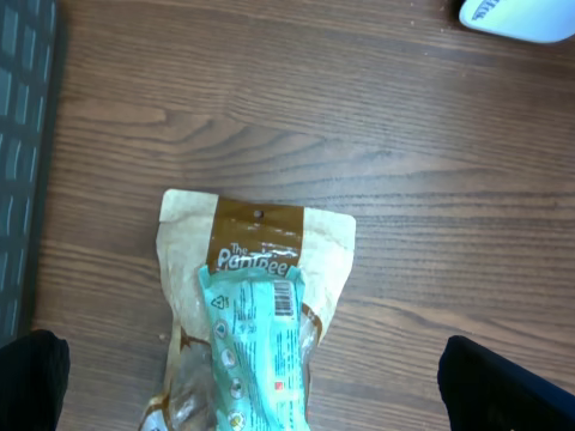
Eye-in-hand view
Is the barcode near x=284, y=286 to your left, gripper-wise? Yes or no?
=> no
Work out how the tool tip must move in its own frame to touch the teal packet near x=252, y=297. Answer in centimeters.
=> Right 0.3 centimeters, down 9.5 centimeters, forward 14.4 centimeters.
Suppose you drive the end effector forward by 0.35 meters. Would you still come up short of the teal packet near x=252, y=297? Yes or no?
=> no
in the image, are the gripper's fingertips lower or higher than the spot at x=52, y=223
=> Lower.
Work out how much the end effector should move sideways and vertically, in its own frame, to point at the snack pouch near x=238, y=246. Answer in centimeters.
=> Left 0.7 centimeters, down 7.5 centimeters.
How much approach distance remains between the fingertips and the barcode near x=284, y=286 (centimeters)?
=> Roughly 15.4 centimeters.
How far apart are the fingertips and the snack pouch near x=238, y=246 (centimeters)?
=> About 19.5 centimeters.
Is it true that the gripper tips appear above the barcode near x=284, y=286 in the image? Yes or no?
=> No.
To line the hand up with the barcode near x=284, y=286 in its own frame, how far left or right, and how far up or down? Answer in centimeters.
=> Right 2.5 centimeters, down 9.3 centimeters.
